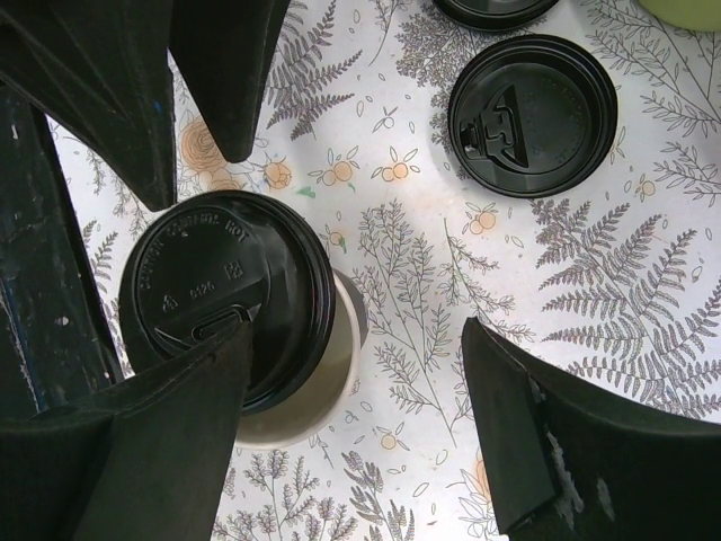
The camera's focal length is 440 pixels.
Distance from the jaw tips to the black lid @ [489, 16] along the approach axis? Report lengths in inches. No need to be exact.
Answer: 7 inches.
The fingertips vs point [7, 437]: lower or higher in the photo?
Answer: Higher.
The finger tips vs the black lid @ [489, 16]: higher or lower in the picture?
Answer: Lower.
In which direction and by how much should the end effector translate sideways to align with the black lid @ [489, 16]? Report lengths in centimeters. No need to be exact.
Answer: Right by 7 centimeters.
